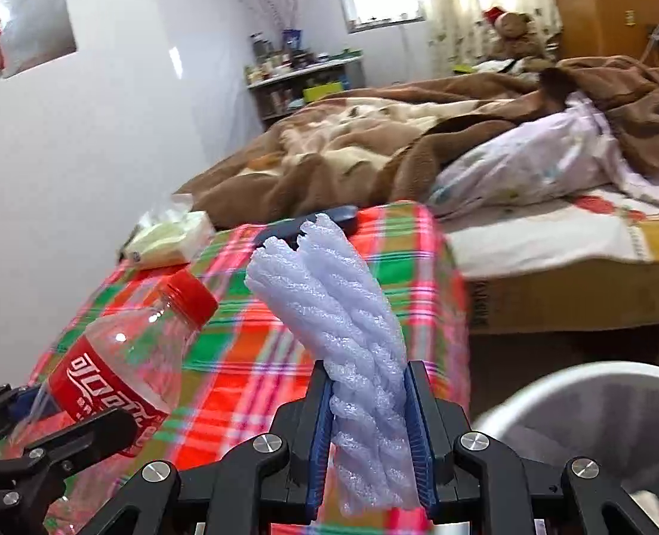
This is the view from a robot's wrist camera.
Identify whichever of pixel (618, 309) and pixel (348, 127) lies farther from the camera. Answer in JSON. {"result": "pixel (348, 127)"}
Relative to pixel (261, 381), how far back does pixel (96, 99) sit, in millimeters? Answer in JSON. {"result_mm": 895}
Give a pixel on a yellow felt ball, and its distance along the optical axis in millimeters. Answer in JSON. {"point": null, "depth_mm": null}
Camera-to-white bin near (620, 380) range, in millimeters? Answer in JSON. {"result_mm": 200}
